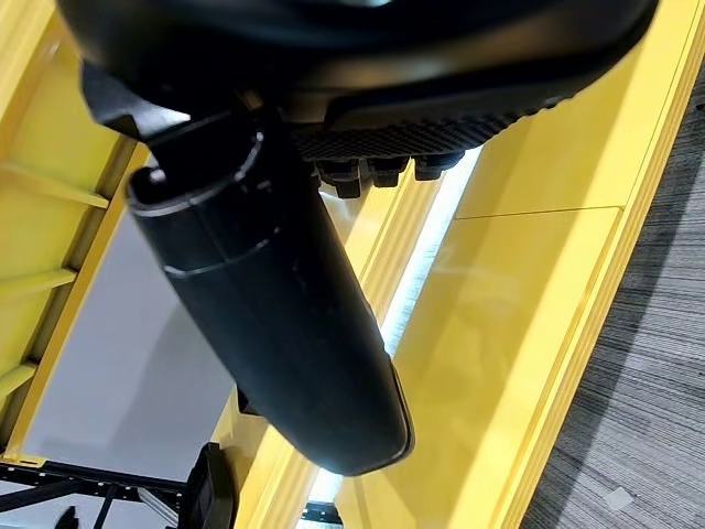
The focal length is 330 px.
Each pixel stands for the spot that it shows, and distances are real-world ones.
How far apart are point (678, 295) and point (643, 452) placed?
0.292 meters

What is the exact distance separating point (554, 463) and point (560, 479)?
3.0 cm

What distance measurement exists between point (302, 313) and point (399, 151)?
0.044 metres

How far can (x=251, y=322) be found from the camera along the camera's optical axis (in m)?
0.072

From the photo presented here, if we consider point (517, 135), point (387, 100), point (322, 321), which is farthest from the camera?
point (517, 135)

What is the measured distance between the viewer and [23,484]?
25.79 inches

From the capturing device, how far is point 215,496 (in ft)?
1.610

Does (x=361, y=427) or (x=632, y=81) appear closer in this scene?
(x=361, y=427)

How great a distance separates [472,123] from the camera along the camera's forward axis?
62 mm

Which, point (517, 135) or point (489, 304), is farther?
point (517, 135)

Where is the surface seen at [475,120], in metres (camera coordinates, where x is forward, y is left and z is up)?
(0.061, -0.023, 0.028)

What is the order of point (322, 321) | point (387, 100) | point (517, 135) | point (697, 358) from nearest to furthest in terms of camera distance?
point (387, 100) < point (322, 321) < point (697, 358) < point (517, 135)

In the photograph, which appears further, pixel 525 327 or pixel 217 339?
pixel 525 327

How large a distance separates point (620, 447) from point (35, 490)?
1.121 meters

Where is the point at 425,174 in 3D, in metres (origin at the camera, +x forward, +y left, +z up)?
(0.117, -0.026, 0.035)

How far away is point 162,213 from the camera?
0.193 feet

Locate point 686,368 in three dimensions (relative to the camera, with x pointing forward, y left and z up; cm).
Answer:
(56.3, -58.0, -16.7)

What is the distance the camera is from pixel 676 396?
0.560 m

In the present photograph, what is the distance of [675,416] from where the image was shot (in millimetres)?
551

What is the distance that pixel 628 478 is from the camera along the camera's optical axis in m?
0.570

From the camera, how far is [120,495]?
726 mm

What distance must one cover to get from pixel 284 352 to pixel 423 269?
0.924 meters

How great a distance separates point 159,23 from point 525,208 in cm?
82.1
